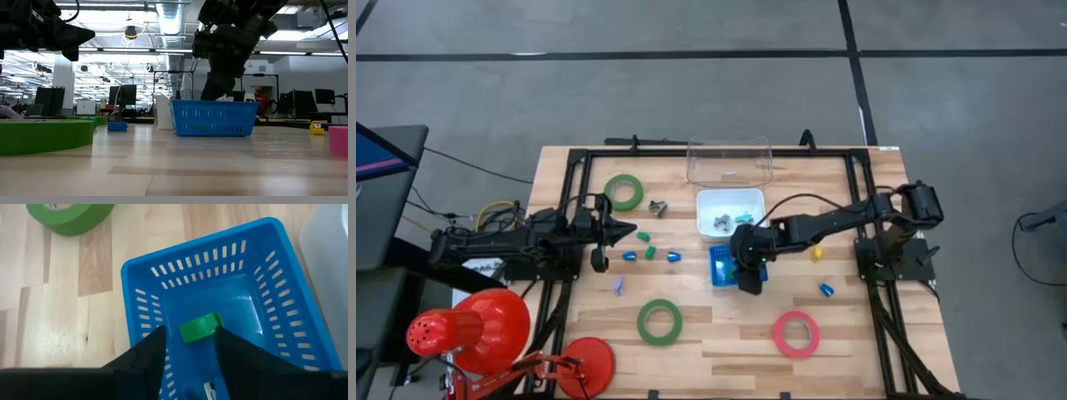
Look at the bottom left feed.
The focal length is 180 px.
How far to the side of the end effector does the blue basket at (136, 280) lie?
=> From here, 1.6 inches left.
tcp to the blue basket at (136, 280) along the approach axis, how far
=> Looks like 1.4 inches.
